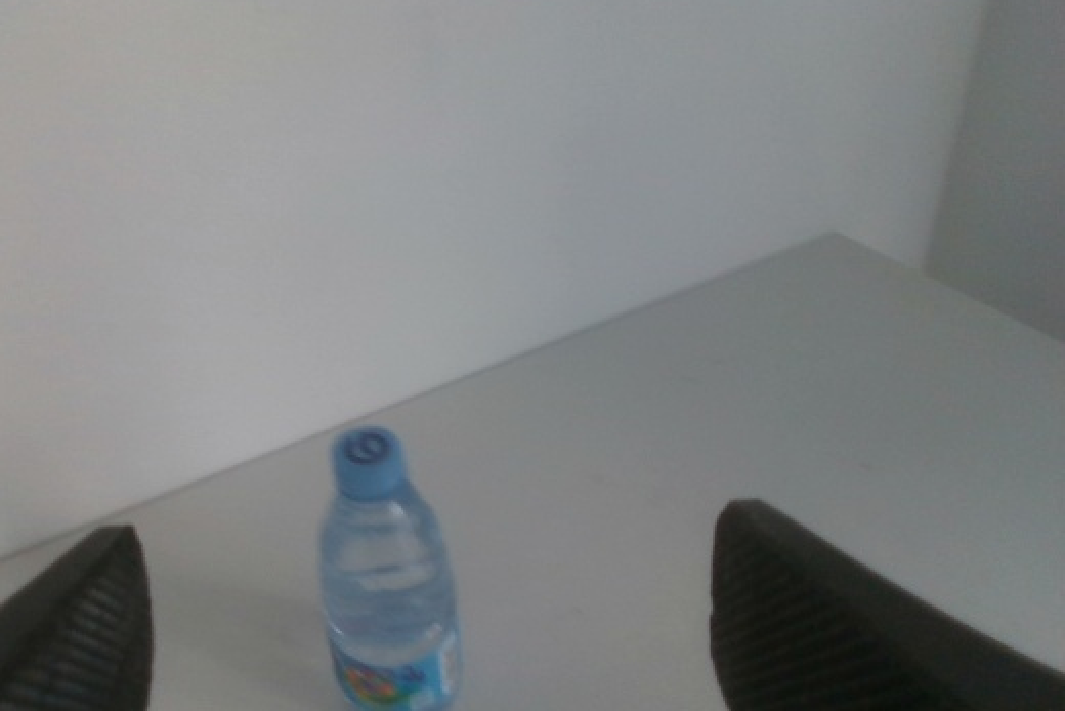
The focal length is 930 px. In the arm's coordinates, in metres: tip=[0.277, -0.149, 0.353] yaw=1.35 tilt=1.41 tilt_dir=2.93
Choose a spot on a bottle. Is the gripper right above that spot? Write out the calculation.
Bottle: pixel (392, 587)
Going straight down, the gripper lands: below the picture
Gap right in the picture ≈ -0.022 m
Gap up in the picture ≈ 0.202 m
Picture right, in the arm's axes = (cos(yaw), sin(yaw)) = (cos(1.35), sin(1.35)) = (0.219, 0.976)
Picture up, in the arm's axes = (-sin(yaw), cos(yaw)) = (-0.976, 0.219)
Move = gap right · picture right + gap up · picture up = -0.022 · (0.219, 0.976) + 0.202 · (-0.976, 0.219) = (-0.202, 0.023) m
Goal = tip + move = (0.277, -0.149) + (-0.202, 0.023) = (0.075, -0.126) m
Length of the move = √((-0.202)² + 0.023²) = 0.203 m
Lined up (within 0.02 m)? 0.203 ≥ 0.02, so no
